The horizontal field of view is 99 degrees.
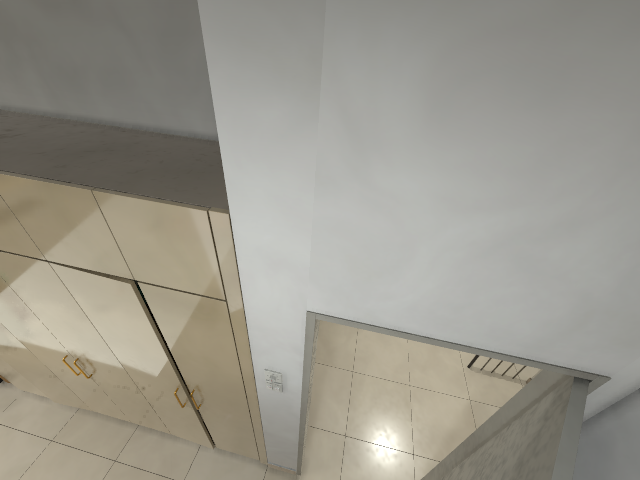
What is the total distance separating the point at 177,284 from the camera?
1.03 m

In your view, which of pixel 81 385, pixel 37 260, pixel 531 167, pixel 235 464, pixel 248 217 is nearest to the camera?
pixel 531 167

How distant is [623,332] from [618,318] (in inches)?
2.46

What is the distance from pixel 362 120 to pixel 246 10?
286 millimetres

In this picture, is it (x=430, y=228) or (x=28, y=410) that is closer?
(x=430, y=228)

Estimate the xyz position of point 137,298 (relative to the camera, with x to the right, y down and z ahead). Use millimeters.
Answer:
(-748, 240, 1116)

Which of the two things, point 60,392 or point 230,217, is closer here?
point 230,217

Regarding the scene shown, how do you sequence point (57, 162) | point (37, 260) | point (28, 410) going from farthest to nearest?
point (28, 410), point (37, 260), point (57, 162)

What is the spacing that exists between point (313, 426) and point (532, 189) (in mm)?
2684

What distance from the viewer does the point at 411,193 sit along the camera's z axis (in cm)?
62.9

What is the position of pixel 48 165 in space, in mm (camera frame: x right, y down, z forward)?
(-938, -257, 941)

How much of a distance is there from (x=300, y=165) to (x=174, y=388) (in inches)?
65.73

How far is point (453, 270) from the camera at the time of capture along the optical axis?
0.73 metres

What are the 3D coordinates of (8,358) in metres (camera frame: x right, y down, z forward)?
(-2.247, 0.855, 1.965)

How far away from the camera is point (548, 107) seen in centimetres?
48.3

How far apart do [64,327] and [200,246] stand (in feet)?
4.10

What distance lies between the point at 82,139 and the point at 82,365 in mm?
1486

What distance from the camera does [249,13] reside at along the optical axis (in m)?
0.49

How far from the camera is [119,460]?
2203 mm

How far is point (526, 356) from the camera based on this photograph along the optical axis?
33.98 inches

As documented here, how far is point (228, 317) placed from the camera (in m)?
1.08

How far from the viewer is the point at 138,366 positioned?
1.57 m

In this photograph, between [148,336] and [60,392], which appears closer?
[148,336]
